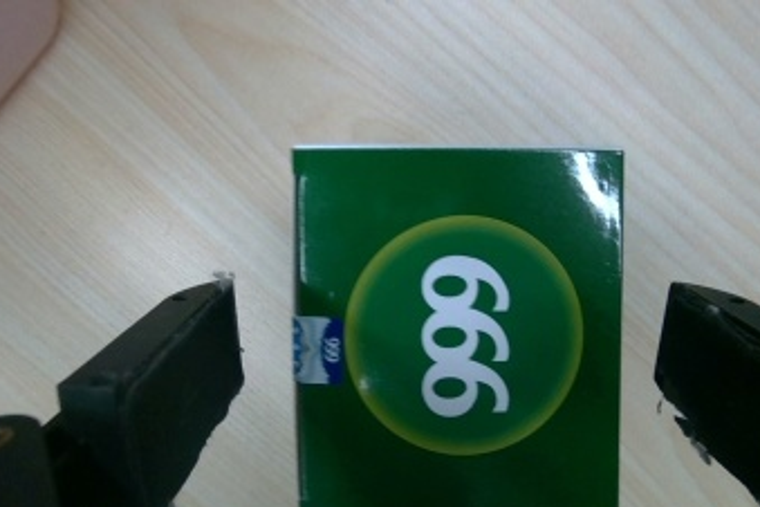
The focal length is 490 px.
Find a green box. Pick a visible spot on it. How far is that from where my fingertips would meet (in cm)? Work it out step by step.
Where the fingertips would meet: at (441, 297), depth ≈ 11.2 cm
Green box: at (458, 241), depth ≈ 10.8 cm
Forward = object depth − fingertip depth = 10.8 − 11.2 = -0.4 cm
Right of the fingertips ≈ 0.3 cm
Down from the fingertips ≈ -1.3 cm
Total distance = √(forward² + right² + down²) = √((-0.4)² + 0.3² + (-1.3)²) = 1.4 cm
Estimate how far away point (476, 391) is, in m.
0.109
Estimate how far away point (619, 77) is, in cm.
18.4
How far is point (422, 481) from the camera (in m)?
0.110
